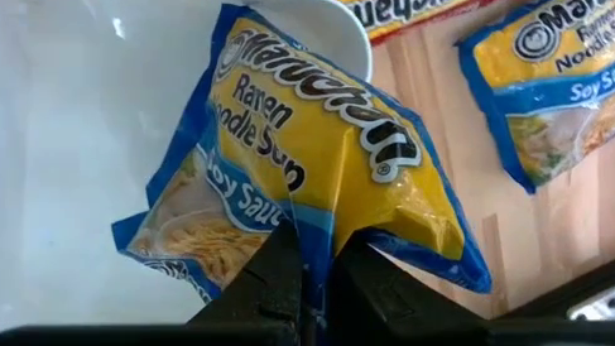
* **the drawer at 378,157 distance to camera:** Not in the image.
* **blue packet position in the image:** 294,162
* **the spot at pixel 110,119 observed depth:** 202 millimeters.
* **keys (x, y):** Keys not visible.
